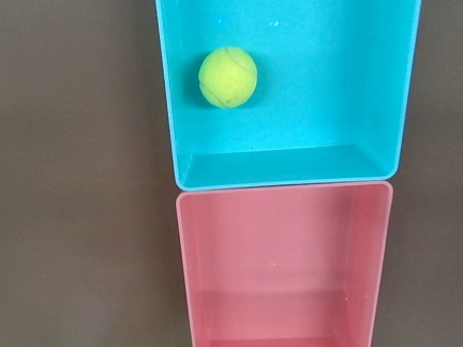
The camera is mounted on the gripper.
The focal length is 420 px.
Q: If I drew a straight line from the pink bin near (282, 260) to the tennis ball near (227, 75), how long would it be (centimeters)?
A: 28.7
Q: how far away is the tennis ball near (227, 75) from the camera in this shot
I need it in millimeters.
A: 444
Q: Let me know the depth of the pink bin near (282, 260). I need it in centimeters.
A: 61.1
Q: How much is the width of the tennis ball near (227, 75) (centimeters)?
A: 6.4
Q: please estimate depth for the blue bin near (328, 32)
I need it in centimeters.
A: 47.1
